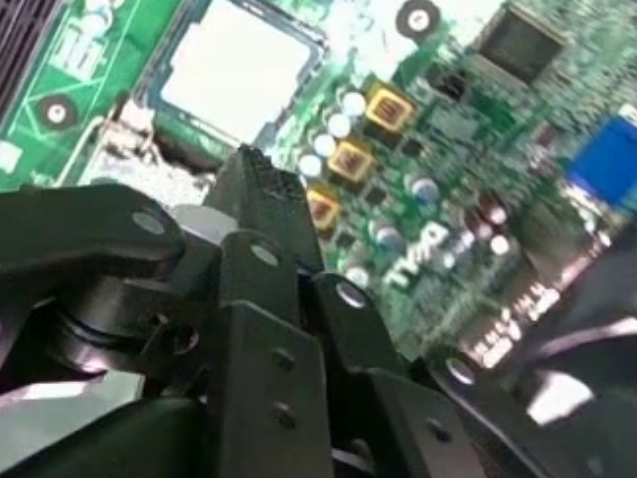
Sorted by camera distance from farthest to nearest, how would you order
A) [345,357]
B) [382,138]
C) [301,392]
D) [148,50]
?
1. [382,138]
2. [148,50]
3. [345,357]
4. [301,392]

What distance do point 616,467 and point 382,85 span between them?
0.380ft

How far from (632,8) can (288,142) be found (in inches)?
4.01

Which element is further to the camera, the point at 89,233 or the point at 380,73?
the point at 380,73

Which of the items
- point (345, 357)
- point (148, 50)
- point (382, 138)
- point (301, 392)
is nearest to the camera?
point (301, 392)

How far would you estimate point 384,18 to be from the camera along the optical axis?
22.3 centimetres

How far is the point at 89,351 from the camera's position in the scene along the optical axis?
0.352ft

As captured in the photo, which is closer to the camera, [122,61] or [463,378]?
[463,378]

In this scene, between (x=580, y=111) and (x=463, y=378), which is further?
(x=580, y=111)

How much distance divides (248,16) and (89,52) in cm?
4.6

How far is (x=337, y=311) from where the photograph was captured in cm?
12.4

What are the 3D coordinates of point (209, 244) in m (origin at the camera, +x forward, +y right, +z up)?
(0.127, -0.018, -0.001)

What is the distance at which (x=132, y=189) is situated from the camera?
0.385 feet

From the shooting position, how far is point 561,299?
21.5cm

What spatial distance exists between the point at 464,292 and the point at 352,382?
172 mm

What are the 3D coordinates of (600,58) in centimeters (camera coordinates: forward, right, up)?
(23.8, 8.0, 5.2)

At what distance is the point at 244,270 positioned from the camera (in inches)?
4.56

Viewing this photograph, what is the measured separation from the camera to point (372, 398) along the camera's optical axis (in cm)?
10.1

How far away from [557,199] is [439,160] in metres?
0.041

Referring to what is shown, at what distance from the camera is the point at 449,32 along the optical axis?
22.8 centimetres

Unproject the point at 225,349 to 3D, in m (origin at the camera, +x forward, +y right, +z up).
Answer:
(0.090, -0.011, -0.013)

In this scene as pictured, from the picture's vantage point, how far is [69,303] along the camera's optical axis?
0.349 feet

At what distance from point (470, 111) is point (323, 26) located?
52 mm
